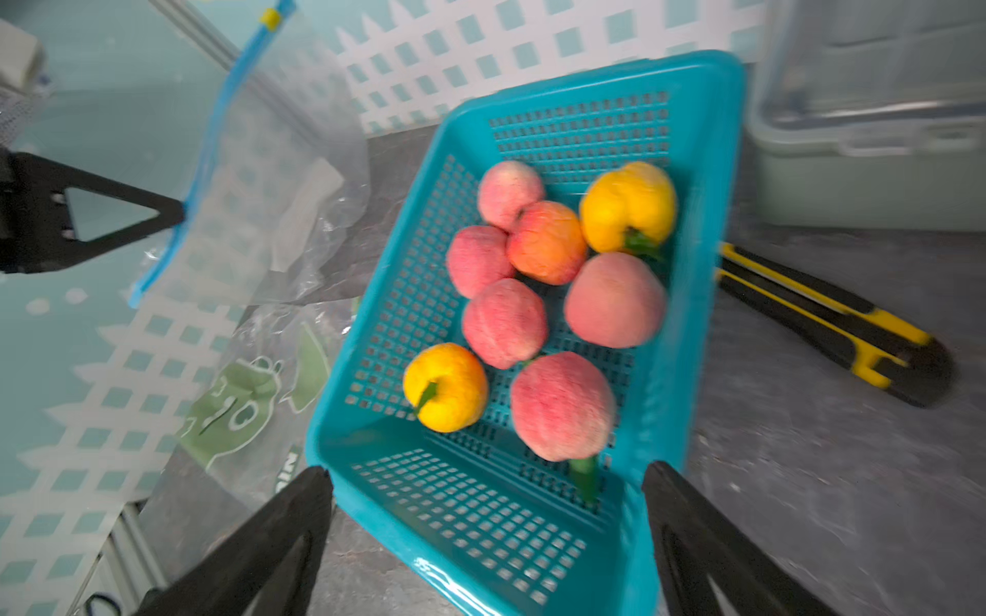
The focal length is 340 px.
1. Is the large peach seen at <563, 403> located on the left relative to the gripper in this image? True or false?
False.
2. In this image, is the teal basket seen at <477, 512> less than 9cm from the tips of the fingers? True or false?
False.
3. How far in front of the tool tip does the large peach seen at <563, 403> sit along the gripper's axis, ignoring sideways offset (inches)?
4.5in.
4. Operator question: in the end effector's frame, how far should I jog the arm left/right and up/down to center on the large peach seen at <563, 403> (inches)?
2.0in right, then 2.9in down.
